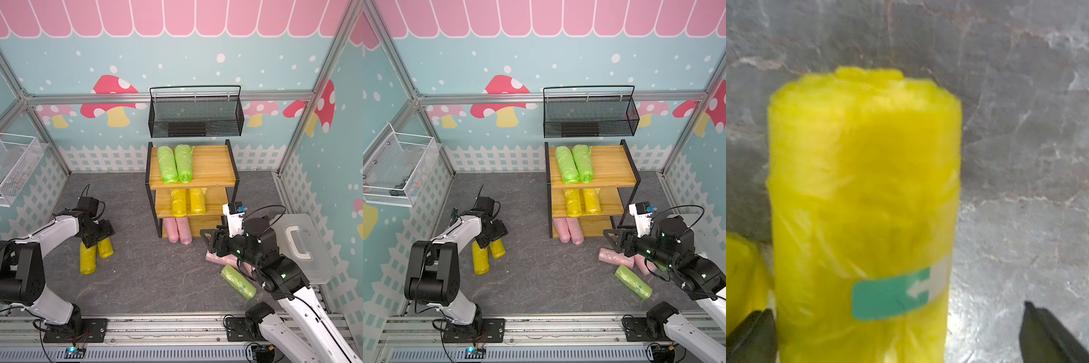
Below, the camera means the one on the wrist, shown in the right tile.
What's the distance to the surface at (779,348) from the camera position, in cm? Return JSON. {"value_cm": 9.1}
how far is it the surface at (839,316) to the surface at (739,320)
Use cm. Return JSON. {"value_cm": 2.9}
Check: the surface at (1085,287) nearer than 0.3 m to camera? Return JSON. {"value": true}
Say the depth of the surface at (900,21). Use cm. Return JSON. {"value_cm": 10.4}
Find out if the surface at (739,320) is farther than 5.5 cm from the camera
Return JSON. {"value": true}
